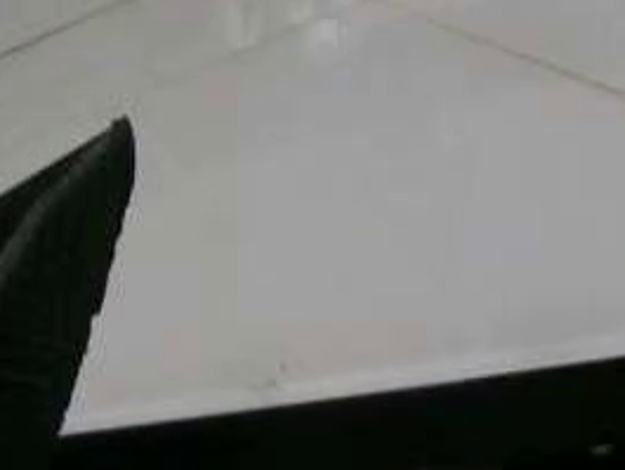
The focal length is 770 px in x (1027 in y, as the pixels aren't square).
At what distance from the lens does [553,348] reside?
20.8 centimetres

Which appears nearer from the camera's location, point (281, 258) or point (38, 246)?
point (38, 246)

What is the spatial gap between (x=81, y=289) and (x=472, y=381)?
13.5 cm

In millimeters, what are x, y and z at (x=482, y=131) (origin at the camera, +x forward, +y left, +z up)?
(277, -63, 29)

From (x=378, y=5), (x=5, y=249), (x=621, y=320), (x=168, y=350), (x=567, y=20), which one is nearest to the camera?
(x=5, y=249)

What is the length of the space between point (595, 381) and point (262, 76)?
0.643ft

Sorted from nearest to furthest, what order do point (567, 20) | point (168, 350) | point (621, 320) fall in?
point (621, 320), point (168, 350), point (567, 20)

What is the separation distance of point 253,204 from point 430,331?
93 mm

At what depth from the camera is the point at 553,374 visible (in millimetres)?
208

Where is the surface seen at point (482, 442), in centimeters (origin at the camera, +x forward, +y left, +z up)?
(22.7, -5.0, -4.6)

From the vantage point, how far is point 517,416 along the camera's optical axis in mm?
220

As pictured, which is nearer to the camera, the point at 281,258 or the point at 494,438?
the point at 494,438

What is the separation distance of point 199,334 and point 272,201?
51mm

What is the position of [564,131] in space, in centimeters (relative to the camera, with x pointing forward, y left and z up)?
(26.2, -8.9, 2.8)

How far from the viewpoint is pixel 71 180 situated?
0.335 ft

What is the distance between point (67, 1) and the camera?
0.488 m

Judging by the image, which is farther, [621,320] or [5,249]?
[621,320]

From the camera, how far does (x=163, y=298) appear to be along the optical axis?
274mm

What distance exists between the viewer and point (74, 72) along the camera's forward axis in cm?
41.7

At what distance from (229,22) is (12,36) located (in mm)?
163

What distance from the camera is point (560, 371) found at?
0.678 ft

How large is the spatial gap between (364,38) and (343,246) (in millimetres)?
111

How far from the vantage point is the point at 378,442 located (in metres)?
0.233
